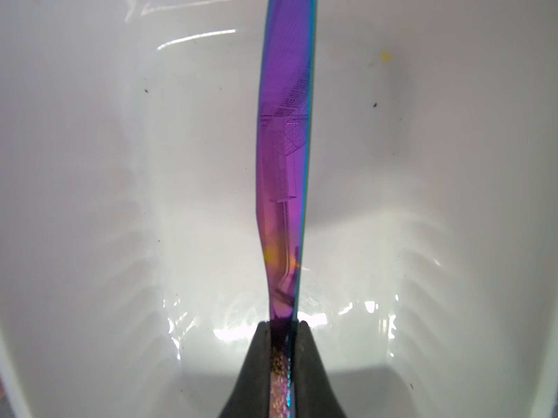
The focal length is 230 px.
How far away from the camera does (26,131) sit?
7.5 centimetres

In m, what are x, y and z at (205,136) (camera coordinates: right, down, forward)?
(-0.035, -0.033, 0.113)

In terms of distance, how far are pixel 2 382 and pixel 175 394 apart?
97 millimetres

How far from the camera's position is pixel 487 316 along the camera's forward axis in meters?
0.080

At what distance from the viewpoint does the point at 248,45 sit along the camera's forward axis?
10.2 cm

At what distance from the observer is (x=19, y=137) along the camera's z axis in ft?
0.243

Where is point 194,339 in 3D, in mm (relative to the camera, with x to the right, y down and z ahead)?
(-51, 73, 144)

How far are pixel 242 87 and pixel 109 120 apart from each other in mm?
61

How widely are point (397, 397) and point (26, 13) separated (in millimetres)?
223

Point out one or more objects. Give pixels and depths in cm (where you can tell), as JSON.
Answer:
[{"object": "knife", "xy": [285, 145]}, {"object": "white tub", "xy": [50, 181], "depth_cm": 8.3}]

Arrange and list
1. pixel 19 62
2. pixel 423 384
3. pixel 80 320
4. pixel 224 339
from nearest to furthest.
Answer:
1. pixel 19 62
2. pixel 80 320
3. pixel 423 384
4. pixel 224 339

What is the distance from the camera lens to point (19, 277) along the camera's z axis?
0.247 feet

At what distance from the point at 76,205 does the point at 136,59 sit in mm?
65

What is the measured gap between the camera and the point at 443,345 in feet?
0.341

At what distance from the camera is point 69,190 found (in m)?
0.089

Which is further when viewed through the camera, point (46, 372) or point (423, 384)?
point (423, 384)

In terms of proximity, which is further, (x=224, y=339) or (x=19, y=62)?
(x=224, y=339)

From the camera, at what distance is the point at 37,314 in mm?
80
